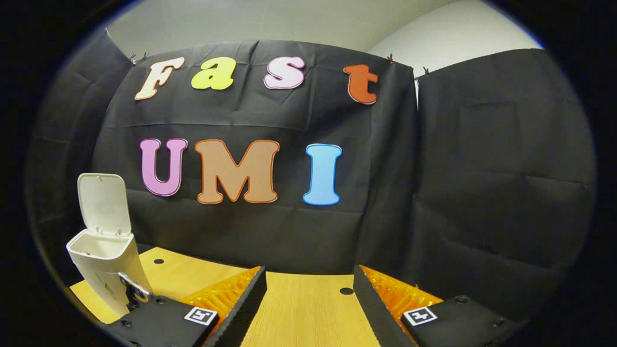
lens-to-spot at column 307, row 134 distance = 0.84 meters
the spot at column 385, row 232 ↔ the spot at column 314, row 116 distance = 0.69 meters
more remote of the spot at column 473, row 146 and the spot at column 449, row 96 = The spot at column 449, row 96
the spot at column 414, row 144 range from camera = 0.88 meters
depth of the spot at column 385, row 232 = 0.85 meters
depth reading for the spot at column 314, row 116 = 0.84 meters
